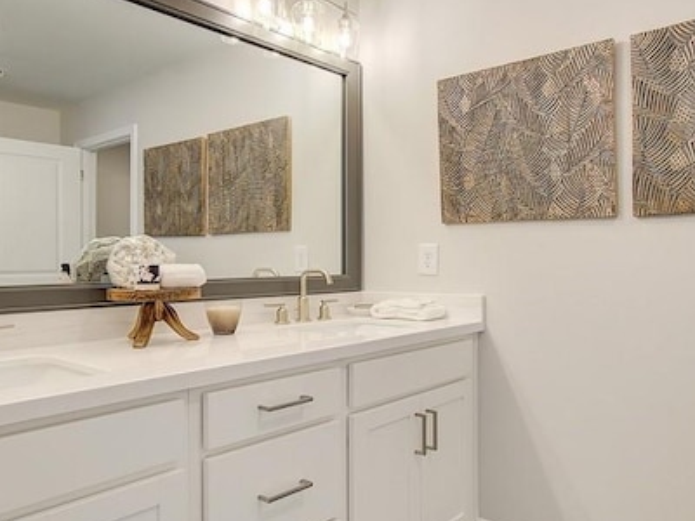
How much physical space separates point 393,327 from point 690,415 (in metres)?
0.91

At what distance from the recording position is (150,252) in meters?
1.62

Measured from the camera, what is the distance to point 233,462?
126 cm

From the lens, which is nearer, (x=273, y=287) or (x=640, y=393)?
(x=640, y=393)

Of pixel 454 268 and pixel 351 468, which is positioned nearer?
pixel 351 468

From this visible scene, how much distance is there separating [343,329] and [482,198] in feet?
2.27

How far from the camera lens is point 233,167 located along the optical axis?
2103 mm

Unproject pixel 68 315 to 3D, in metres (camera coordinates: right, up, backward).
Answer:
(-0.77, -0.15, -1.55)

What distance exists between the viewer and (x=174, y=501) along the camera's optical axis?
3.73ft

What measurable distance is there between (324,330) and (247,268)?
0.39 m

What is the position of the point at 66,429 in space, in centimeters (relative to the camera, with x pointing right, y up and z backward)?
(-50, -30, -99)

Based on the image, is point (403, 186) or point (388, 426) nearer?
point (388, 426)

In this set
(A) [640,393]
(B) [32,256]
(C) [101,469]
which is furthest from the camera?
(A) [640,393]

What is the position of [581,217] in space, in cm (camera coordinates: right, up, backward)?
(75, 14, -189)

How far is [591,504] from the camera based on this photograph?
6.21 feet

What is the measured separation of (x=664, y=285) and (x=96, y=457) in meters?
1.61

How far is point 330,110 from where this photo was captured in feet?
7.91

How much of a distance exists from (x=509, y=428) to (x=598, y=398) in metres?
0.33

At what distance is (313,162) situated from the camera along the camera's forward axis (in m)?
2.36

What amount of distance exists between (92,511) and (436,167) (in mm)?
1692

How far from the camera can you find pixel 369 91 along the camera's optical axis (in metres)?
2.47

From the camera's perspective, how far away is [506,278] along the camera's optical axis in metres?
2.08

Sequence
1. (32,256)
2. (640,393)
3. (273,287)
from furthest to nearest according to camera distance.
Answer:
(273,287) > (640,393) > (32,256)
